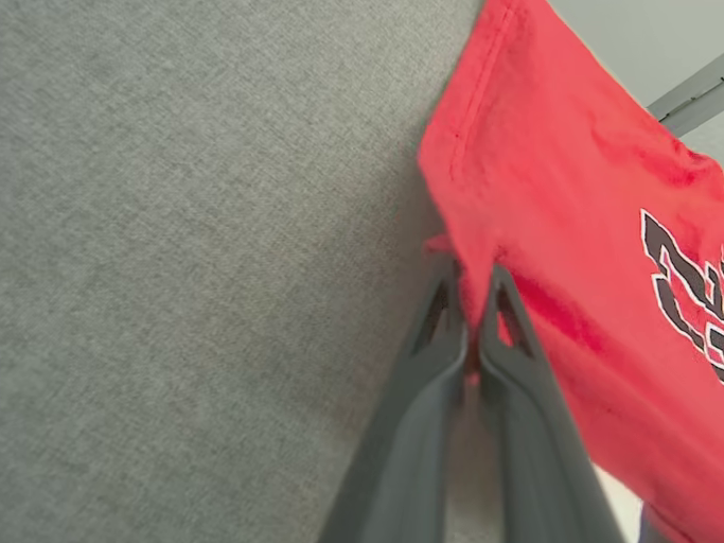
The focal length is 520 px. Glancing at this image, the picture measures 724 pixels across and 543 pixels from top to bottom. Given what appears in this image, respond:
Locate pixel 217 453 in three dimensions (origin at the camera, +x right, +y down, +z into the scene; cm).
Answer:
(-3.6, 4.6, 14.0)

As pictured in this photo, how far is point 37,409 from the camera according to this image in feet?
0.42

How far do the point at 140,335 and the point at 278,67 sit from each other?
4.10 inches

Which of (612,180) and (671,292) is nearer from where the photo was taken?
(671,292)

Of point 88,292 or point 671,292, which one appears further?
point 671,292

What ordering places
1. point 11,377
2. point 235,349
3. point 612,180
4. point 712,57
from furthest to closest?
point 712,57 → point 612,180 → point 235,349 → point 11,377

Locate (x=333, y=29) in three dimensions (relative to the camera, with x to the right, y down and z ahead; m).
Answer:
(-0.011, -0.098, 0.211)

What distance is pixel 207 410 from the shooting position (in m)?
0.14

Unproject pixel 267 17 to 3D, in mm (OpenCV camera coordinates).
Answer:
(-34, -94, 195)

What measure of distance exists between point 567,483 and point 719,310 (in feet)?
0.89

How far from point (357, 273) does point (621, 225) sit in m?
0.15

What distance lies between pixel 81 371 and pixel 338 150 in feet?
0.34

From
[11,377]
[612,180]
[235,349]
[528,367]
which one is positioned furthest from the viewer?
[612,180]

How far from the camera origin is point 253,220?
16.3 cm

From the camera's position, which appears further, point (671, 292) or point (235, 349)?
point (671, 292)

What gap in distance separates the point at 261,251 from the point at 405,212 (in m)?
0.06

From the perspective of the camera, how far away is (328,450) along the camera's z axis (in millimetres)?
152

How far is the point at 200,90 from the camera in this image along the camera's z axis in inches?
6.71

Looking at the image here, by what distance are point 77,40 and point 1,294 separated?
76mm

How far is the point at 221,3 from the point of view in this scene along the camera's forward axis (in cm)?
18.7

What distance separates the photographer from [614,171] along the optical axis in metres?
0.27

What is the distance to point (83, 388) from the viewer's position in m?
0.13

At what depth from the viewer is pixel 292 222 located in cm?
16.9
